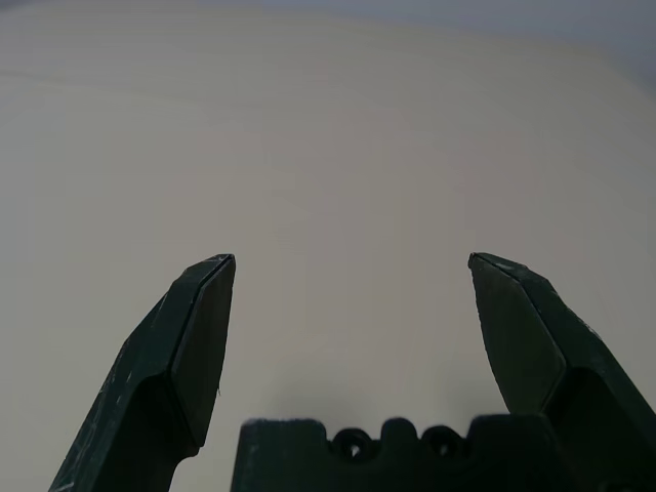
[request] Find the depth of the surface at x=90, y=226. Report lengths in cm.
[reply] Close to 28.2 cm.
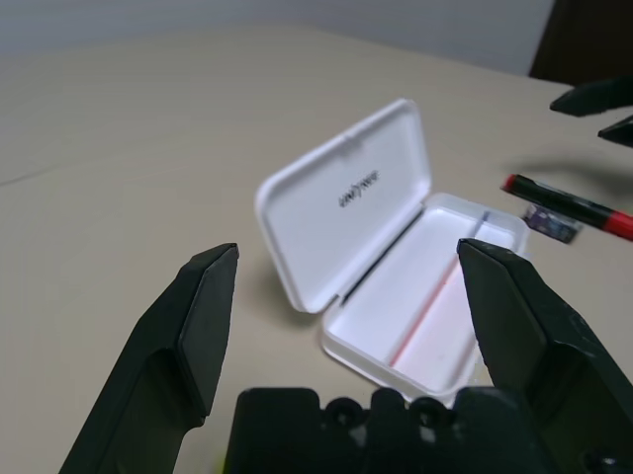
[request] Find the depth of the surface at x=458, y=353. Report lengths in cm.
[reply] Close to 23.4 cm.
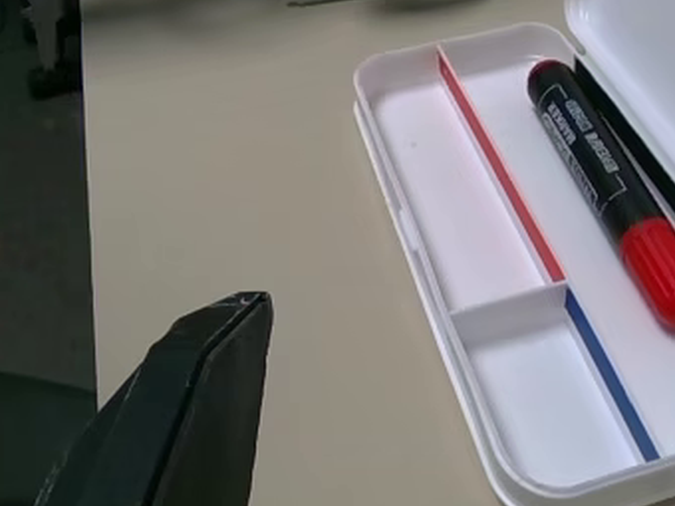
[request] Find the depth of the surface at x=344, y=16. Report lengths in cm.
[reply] Close to 35.9 cm.
